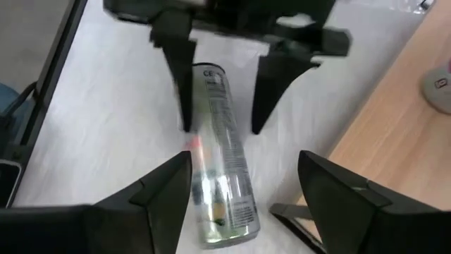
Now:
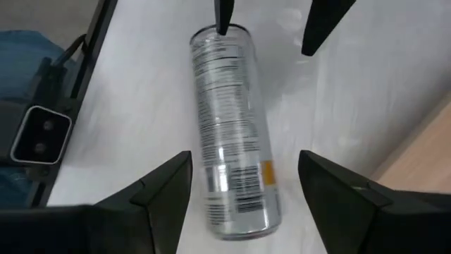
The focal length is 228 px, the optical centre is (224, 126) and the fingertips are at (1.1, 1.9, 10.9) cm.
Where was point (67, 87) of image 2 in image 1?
[16, 134]
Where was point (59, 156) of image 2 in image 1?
[8, 203]
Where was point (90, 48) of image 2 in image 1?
[42, 94]
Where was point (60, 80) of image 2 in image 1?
[9, 129]
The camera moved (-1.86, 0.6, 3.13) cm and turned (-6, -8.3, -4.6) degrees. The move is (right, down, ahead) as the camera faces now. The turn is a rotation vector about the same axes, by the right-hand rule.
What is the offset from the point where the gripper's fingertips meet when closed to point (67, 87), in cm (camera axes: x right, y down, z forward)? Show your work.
Same point in image 1: (16, 134)
Lens distortion: small, but the parallax is too slight for a reliable depth
Depth by eye: about 20.8 cm
Right of the camera: about -14.5 cm
Down from the camera: about -3.6 cm
From the fingertips = (right, down, depth) - fingertips = (-14.5, -3.6, 20.8) - (1.1, 1.9, 10.9) = (-15.6, -5.5, 9.9) cm
Between the fingers? no
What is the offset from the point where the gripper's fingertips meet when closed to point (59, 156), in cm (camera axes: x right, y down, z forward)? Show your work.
Same point in image 1: (8, 203)
Lens distortion: small
Without the rotation = (8, 203) rotated by (6, 8.3, 4.6) degrees = (64, 156)
Shift in x = 64 - 59 = 5 px, too small to triangulate
Depth by eye: about 19.3 cm
Right of the camera = (x - centre x) * depth / focal length = (59 - 224) * 19.3 / 228 = -14.0 cm
Down from the camera = (y - centre y) * depth / focal length = (156 - 126) * 19.3 / 228 = 2.5 cm
From the fingertips = (right, down, depth) - fingertips = (-14.0, 2.5, 19.3) - (1.1, 1.9, 10.9) = (-15.1, 0.6, 8.4) cm
Between the fingers? no
